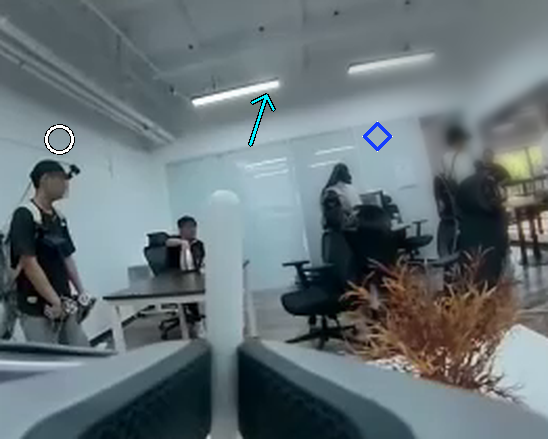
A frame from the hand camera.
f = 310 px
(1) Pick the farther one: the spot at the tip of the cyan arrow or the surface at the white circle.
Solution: the spot at the tip of the cyan arrow
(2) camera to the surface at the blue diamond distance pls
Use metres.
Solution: about 5.01 metres
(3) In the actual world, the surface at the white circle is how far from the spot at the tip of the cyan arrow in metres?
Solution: about 3.38 metres
